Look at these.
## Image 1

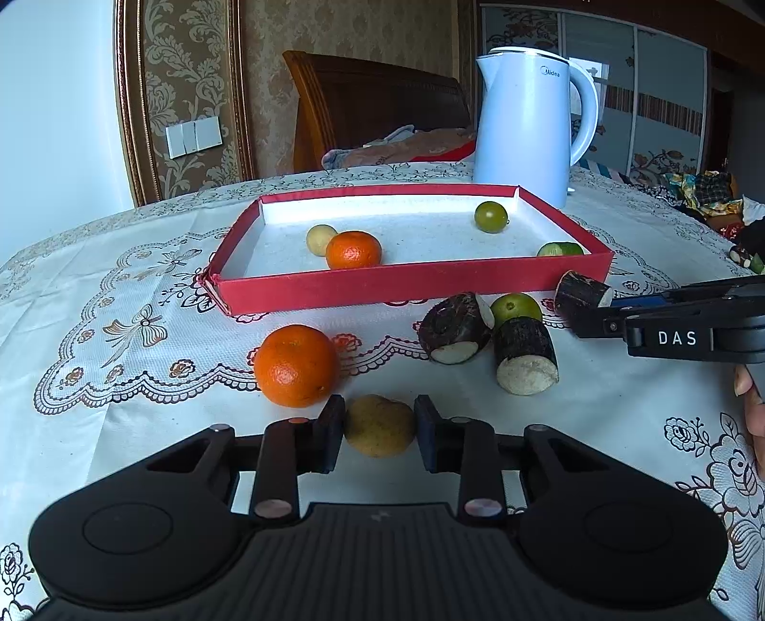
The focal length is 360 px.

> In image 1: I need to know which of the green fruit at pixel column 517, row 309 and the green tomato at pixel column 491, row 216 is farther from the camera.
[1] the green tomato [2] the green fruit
1
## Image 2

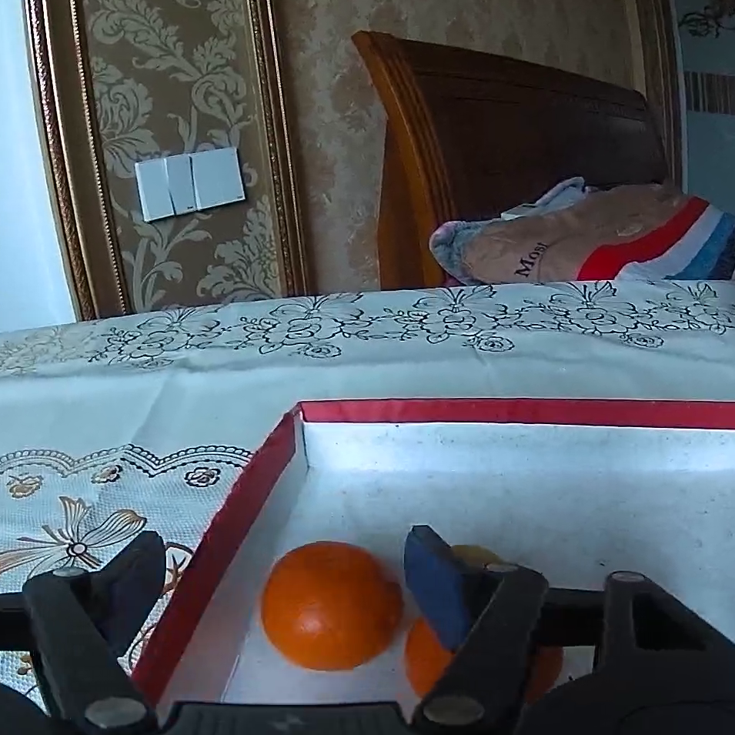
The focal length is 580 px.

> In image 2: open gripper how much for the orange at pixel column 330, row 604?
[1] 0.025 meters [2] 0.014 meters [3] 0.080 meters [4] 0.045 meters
4
